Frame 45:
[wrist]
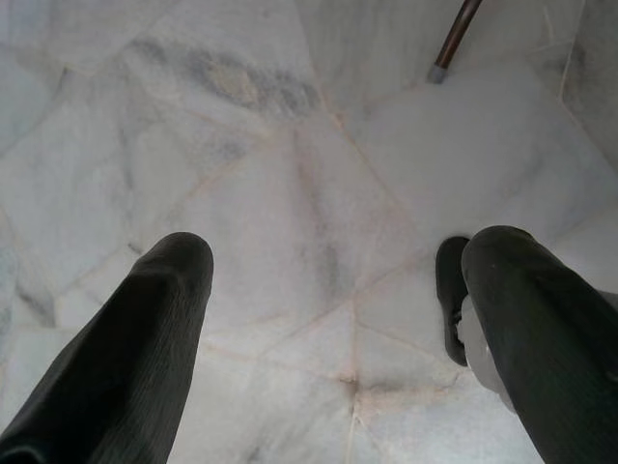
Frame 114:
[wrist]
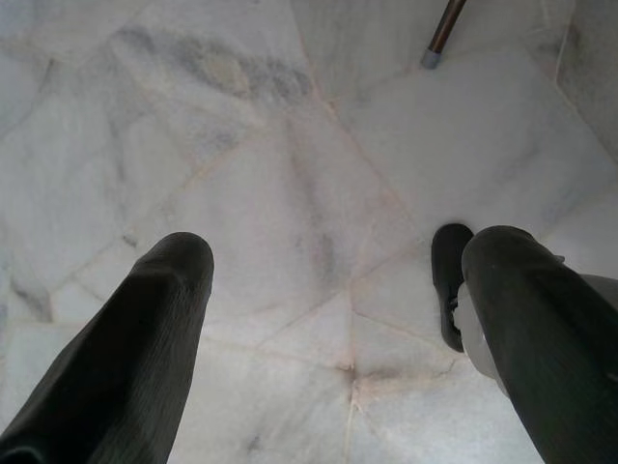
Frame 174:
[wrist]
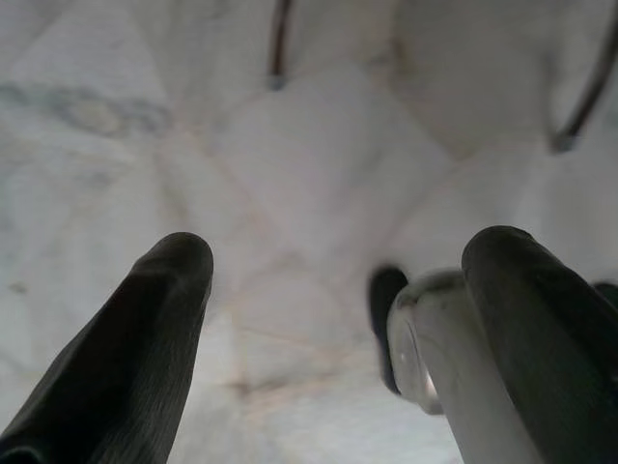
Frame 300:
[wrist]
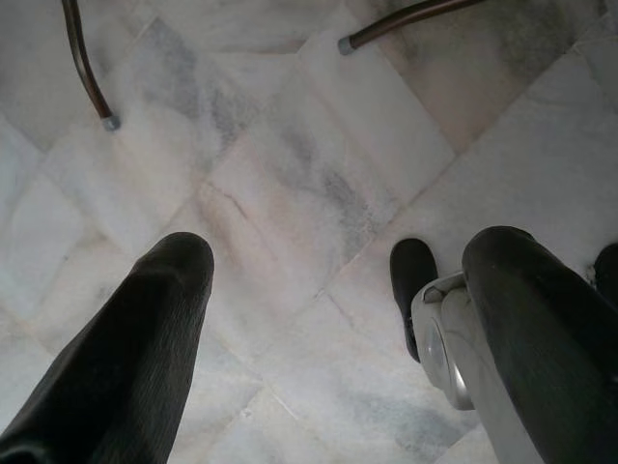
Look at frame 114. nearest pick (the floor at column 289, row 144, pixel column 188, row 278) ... pixel column 188, row 278
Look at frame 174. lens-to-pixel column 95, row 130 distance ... 699mm
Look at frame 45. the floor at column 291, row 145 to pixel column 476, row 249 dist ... 576mm
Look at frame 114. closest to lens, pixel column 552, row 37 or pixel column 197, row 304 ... pixel column 197, row 304
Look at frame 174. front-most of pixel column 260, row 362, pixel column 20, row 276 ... pixel column 260, row 362
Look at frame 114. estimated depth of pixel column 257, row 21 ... 649mm
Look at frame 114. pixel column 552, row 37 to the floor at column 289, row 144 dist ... 423mm
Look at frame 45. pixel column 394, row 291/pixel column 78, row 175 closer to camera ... pixel column 394, row 291
